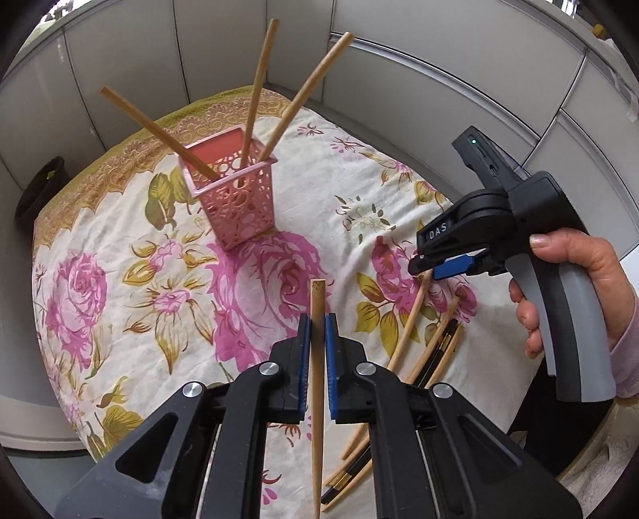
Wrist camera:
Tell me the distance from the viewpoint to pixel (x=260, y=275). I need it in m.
About 0.252 metres.
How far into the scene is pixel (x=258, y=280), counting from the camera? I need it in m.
Estimated at 0.249 metres.
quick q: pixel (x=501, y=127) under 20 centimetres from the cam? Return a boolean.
false
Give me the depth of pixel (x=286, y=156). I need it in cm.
It's roughly 34.2 centimetres from the lens.
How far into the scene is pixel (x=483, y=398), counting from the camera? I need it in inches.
It's 7.7 inches away.
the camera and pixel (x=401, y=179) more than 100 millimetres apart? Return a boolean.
true
